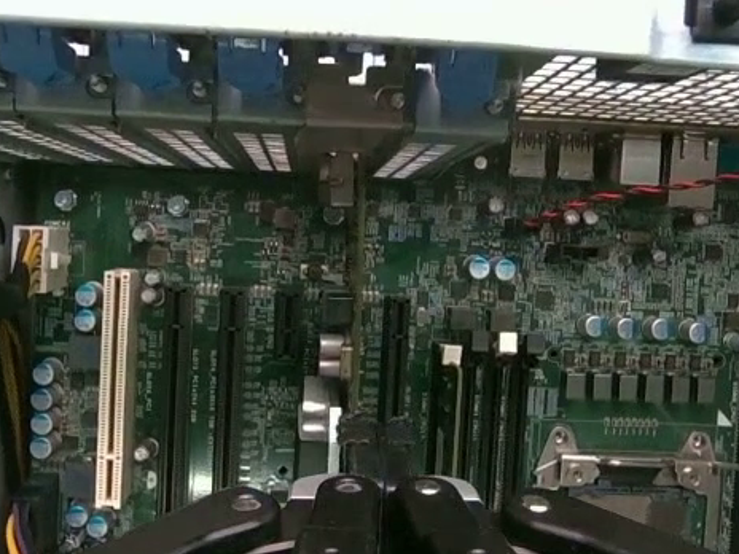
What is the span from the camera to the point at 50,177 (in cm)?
22.5

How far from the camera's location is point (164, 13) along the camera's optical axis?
8.4 cm

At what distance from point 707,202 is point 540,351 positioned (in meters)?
0.076

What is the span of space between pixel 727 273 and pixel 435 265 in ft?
0.381

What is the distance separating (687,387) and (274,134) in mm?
193

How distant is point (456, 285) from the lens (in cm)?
24.2

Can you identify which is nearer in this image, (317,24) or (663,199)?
(317,24)

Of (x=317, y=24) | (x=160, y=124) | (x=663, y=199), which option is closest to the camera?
(x=317, y=24)

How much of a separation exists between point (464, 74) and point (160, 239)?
15.1 centimetres

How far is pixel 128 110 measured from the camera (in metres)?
0.123

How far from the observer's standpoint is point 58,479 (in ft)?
0.755

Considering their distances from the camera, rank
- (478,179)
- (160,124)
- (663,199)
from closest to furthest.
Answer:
(160,124), (663,199), (478,179)

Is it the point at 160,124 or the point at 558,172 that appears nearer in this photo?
the point at 160,124

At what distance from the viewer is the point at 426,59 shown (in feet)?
0.411

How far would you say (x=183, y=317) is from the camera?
8.96 inches

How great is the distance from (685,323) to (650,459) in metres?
0.054

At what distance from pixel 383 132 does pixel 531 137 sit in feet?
0.366

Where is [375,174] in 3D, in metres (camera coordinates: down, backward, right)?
(-0.036, -0.216, 0.002)

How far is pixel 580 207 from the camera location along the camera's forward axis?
9.33 inches

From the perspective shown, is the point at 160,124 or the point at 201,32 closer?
the point at 201,32

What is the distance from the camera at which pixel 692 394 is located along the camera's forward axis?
9.92 inches

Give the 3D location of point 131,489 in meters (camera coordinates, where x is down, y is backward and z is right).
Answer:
(0.080, -0.233, -0.089)

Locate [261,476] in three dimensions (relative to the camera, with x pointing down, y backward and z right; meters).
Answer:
(0.076, -0.239, -0.041)
